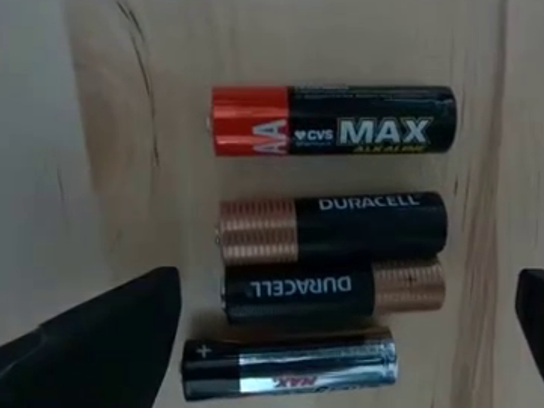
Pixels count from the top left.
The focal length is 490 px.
Distance of the spot at <528, 68> from the lens (inches)?
about 4 in
Give me the depth of the spot at <47, 160>. (in inches)
about 4 in
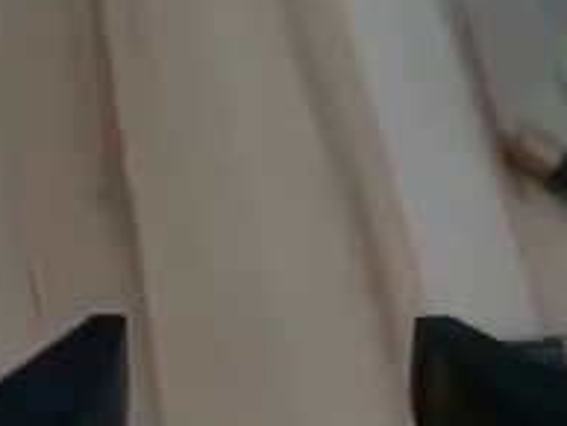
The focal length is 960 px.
Distance of the spot at <553, 154> from the lens (inches)?
about 14 in
Give me the depth of the spot at <113, 39>. (in inches)
about 12 in
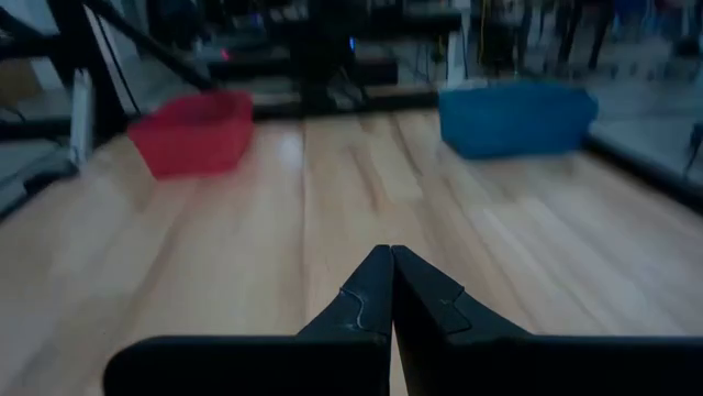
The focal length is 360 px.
Distance of the spot at <337, 110> from the lens (inches)?
about 26 in
Give me the depth of the spot at <42, 235>. (in inches)
about 15 in
